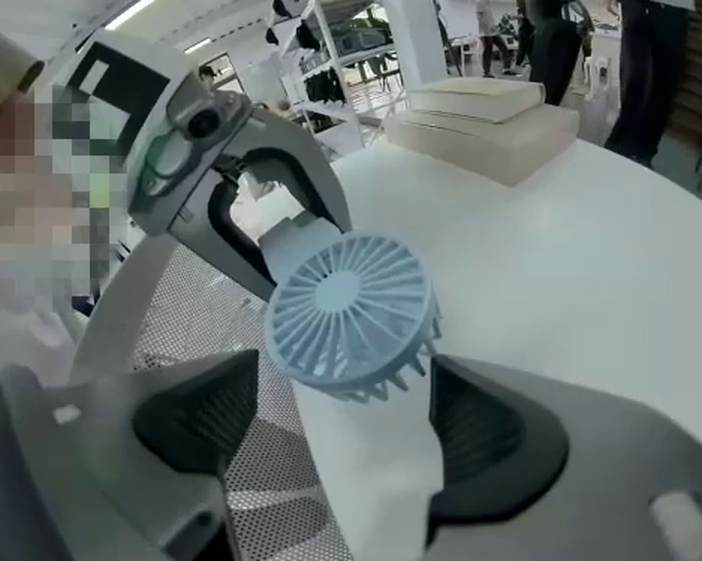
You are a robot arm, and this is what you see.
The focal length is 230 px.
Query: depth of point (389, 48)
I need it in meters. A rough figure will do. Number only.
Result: 1.02
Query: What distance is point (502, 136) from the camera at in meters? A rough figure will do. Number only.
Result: 0.22
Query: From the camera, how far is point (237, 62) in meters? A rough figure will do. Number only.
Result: 3.19
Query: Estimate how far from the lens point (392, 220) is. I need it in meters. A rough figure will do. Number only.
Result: 0.28
